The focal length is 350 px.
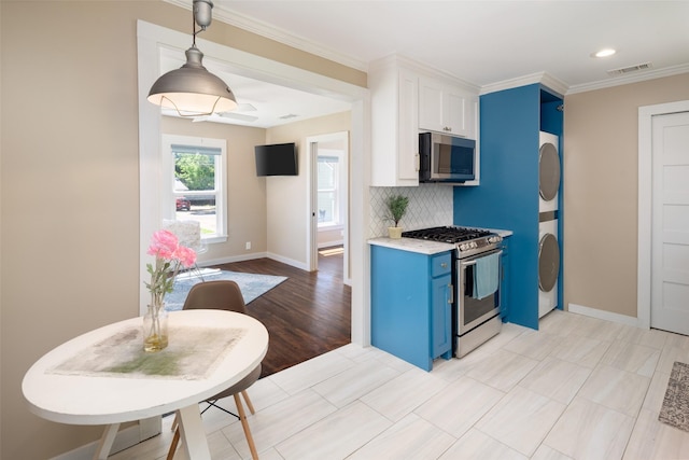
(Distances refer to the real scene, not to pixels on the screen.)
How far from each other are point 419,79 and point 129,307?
2.73 m

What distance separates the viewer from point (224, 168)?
6.32 m

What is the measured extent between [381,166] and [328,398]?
1835 millimetres

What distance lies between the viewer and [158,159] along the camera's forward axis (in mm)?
1969

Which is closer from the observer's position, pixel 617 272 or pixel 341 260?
pixel 617 272

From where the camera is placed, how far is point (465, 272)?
9.47 ft

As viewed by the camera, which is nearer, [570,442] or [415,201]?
[570,442]

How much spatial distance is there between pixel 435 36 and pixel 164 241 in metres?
2.25

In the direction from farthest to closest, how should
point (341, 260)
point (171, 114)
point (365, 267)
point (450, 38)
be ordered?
1. point (341, 260)
2. point (171, 114)
3. point (365, 267)
4. point (450, 38)

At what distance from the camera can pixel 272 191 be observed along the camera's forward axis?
6.83m

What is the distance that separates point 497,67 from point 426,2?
1.37 metres

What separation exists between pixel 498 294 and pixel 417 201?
3.91ft

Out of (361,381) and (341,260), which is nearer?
(361,381)

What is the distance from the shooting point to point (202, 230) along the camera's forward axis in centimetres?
634

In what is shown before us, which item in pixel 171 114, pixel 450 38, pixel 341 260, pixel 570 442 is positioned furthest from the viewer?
pixel 341 260

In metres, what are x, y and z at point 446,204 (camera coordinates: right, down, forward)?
(1.16, -0.30, 4.04)

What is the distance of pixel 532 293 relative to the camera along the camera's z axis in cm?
346

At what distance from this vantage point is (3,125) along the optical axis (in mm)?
1527

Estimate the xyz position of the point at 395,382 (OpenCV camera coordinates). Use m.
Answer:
(0.37, 1.11, 2.57)

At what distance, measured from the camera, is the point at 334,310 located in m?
4.14

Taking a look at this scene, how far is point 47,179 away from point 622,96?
4618 millimetres

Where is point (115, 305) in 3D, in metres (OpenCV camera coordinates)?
(-1.21, 0.40, 1.87)

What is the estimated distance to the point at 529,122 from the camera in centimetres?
336
